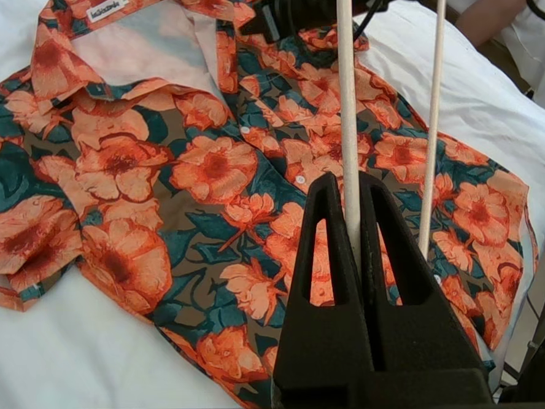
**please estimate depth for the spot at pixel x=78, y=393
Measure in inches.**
13.8in

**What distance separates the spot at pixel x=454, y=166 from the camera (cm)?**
57.1cm

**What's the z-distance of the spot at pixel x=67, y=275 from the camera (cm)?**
40.0cm

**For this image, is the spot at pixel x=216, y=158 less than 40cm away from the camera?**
No

